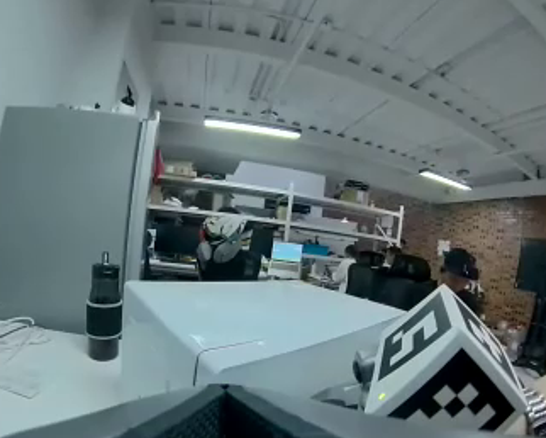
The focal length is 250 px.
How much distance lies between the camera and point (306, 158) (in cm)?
422.4

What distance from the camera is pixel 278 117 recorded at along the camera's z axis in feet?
12.311

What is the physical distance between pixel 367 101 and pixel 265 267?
232.0 cm

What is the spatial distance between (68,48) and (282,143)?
10.986 ft

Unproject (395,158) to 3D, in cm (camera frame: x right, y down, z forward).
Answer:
(210.5, -105.3, 437.3)

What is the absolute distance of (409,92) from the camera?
2.579 m

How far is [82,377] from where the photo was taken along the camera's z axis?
0.402m

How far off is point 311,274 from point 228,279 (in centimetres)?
211.5

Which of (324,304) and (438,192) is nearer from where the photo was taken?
(324,304)

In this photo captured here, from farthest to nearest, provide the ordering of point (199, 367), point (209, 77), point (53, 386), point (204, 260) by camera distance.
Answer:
point (209, 77) → point (204, 260) → point (53, 386) → point (199, 367)

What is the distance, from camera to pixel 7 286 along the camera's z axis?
545 mm

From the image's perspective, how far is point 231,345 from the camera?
214 millimetres

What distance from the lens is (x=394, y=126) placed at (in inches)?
137.81

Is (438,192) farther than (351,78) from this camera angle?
Yes

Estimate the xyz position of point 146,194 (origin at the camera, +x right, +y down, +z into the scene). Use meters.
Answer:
(-0.409, -0.091, 0.780)

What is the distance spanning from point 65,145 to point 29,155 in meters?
0.129

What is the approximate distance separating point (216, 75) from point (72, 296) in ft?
9.298

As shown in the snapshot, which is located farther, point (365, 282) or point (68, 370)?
point (365, 282)

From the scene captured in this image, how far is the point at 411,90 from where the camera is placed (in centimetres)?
258.5

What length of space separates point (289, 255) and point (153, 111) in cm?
274.9

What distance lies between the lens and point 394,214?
405.7 centimetres

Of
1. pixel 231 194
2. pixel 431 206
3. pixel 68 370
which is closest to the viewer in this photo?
pixel 68 370

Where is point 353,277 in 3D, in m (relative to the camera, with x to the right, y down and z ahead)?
(0.861, 0.596, 2.669)
